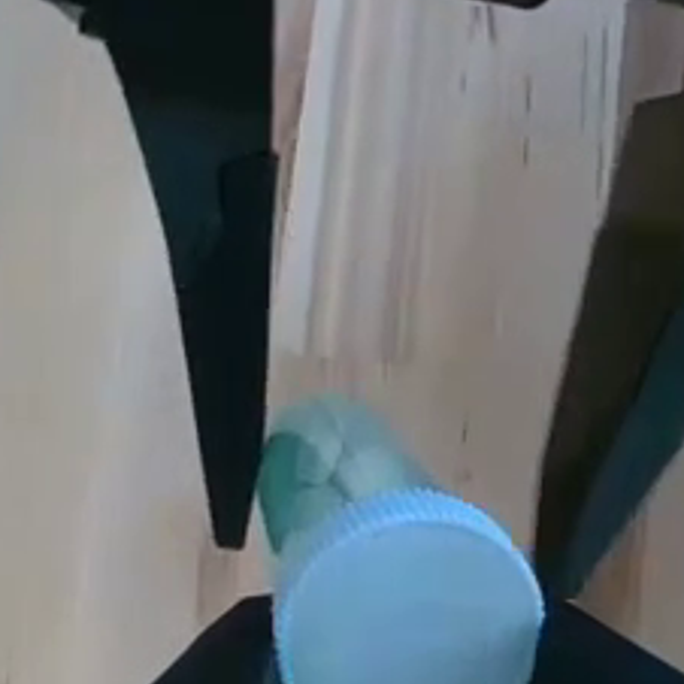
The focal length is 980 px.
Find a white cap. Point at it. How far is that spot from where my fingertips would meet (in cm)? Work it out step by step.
Where the fingertips would meet: pixel (407, 634), depth ≈ 10.9 cm
White cap: pixel (404, 582), depth ≈ 9.0 cm
Ahead = object depth - fingertip depth = 9.0 - 10.9 = -1.9 cm
Right of the fingertips ≈ -0.2 cm
Down from the fingertips ≈ -0.8 cm
Straight-line distance = √(ahead² + right² + down²) = √((-1.9)² + (-0.2)² + (-0.8)²) = 2.1 cm
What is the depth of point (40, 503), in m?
0.266
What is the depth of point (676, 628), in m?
0.243
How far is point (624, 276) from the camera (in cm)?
11.6
